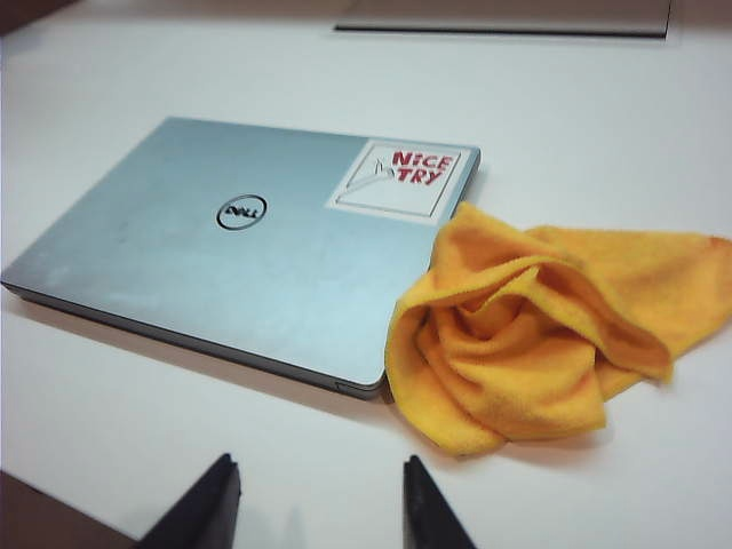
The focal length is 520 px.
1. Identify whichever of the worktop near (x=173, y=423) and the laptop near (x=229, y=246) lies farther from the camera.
laptop
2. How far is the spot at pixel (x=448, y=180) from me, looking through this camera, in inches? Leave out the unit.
15.5
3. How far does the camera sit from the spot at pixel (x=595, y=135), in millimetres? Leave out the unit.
431
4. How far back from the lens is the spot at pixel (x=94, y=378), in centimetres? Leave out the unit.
35.1
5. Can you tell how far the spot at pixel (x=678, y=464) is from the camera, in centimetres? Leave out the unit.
25.4
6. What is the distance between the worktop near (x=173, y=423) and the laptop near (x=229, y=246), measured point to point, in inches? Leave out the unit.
5.2
